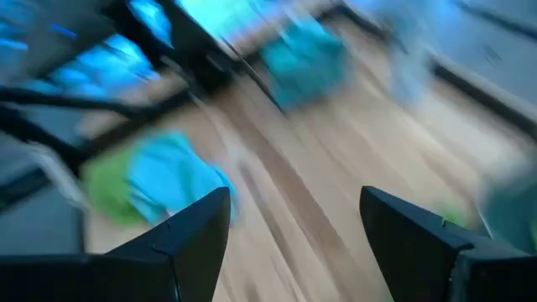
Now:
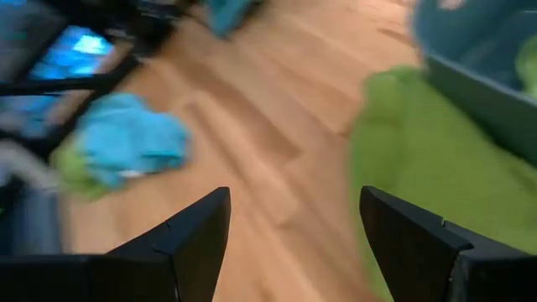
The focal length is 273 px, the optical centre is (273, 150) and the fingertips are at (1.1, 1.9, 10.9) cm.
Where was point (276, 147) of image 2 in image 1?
[321, 229]
